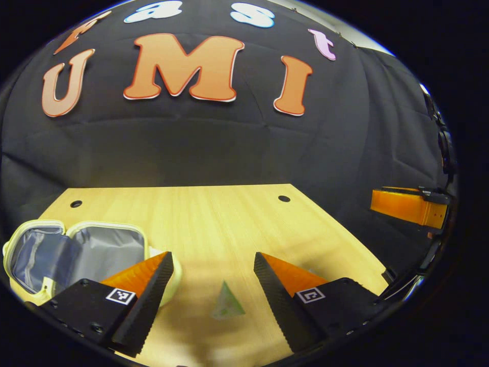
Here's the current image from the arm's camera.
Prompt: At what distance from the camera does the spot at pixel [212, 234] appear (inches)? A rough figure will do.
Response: Roughly 17 inches from the viewpoint.

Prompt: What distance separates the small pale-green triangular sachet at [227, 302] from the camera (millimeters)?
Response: It's roughly 241 millimeters from the lens.

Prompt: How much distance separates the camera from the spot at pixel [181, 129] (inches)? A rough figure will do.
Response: It's roughly 20 inches from the lens.

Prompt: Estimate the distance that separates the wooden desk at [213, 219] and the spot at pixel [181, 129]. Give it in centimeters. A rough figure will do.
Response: Estimated: 37 centimeters.

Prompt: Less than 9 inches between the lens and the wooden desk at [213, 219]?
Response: No

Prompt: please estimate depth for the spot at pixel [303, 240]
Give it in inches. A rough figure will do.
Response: Roughly 19 inches from the viewpoint.

